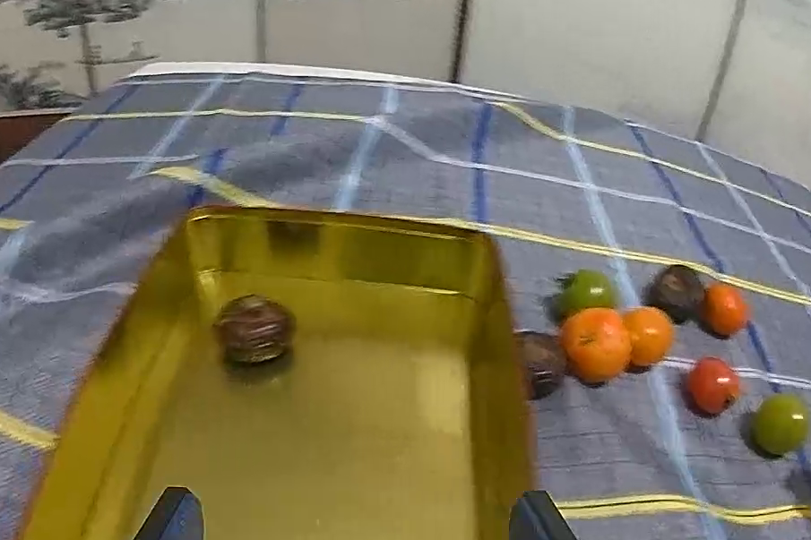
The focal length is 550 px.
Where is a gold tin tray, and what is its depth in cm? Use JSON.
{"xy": [358, 471], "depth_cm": 24.2}
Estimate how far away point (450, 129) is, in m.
0.469
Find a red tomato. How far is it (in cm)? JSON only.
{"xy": [711, 386], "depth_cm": 25.9}
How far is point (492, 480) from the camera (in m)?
0.235
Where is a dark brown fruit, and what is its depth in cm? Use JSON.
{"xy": [254, 330], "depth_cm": 26.9}
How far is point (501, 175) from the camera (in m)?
0.447
